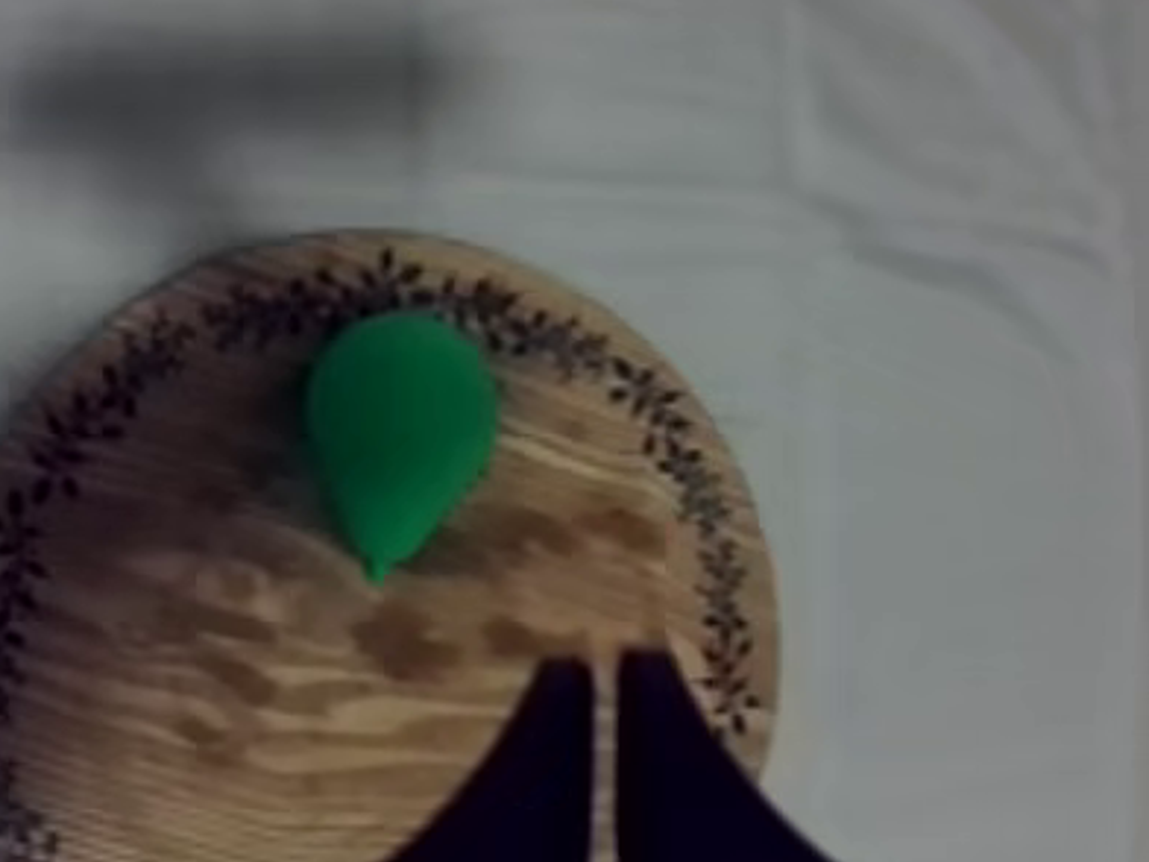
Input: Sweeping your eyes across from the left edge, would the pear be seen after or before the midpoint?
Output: Before
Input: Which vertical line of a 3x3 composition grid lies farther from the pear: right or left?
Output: Right
